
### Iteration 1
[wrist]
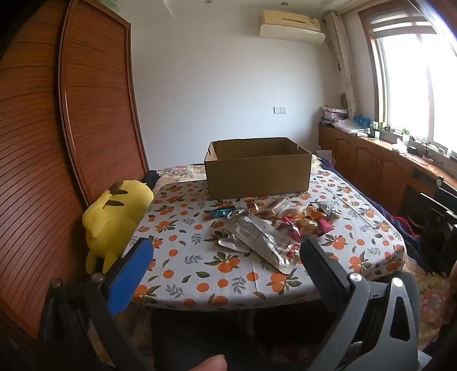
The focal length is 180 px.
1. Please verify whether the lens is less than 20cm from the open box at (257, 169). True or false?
False

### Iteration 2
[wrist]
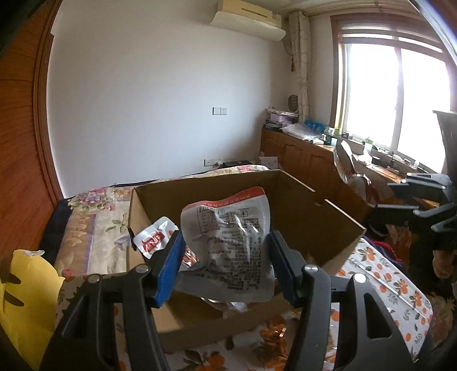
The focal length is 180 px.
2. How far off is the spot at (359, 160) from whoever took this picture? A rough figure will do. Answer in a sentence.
The distance from the camera to the spot at (359, 160) is 107cm.

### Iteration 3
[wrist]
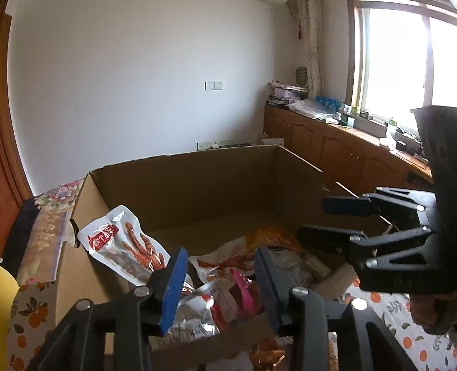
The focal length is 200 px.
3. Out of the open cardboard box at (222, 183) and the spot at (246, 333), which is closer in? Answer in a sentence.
Looking at the open cardboard box at (222, 183) and the spot at (246, 333), the camera sits closer to the spot at (246, 333).
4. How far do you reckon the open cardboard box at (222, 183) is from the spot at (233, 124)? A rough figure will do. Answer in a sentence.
The spot at (233, 124) lies at a distance from the open cardboard box at (222, 183) of about 182cm.
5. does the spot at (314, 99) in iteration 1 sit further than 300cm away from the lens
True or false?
False
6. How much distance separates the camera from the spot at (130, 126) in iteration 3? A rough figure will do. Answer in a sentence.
By my estimate, the spot at (130, 126) in iteration 3 is 158cm from the camera.
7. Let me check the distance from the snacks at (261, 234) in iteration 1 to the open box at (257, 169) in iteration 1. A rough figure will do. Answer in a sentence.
As the crow flies, the snacks at (261, 234) in iteration 1 to the open box at (257, 169) in iteration 1 is 20cm.
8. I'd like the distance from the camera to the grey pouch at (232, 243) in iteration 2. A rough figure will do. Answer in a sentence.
The camera is separated from the grey pouch at (232, 243) in iteration 2 by 10cm.
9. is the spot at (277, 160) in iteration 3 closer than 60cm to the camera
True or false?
True
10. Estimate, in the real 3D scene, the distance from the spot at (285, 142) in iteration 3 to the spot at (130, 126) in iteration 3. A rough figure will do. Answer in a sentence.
Taking depth into account, the spot at (285, 142) in iteration 3 and the spot at (130, 126) in iteration 3 are 144cm apart.
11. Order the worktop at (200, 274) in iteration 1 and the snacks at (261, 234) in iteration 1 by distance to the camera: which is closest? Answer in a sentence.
For the worktop at (200, 274) in iteration 1 versus the snacks at (261, 234) in iteration 1, closer to the camera is the worktop.
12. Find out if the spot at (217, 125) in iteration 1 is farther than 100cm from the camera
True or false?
True
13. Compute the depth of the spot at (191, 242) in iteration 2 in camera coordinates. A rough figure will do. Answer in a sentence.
Relative to the camera, the spot at (191, 242) in iteration 2 sits at a depth of 11cm.
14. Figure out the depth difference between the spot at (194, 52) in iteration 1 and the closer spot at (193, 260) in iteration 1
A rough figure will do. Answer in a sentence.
Along the depth axis, the spot at (194, 52) in iteration 1 lies beyond the spot at (193, 260) in iteration 1 by 132cm.
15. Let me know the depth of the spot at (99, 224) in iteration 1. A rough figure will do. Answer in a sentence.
Looking through the camera, the spot at (99, 224) in iteration 1 is about 50cm away.
